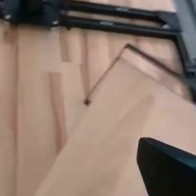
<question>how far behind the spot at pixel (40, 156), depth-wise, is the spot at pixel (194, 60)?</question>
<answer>24.5 cm</answer>
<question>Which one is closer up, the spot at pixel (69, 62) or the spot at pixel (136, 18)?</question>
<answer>the spot at pixel (69, 62)</answer>
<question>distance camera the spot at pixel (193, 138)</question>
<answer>46.5 cm</answer>
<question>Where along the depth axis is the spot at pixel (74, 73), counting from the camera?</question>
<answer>62.6 cm</answer>
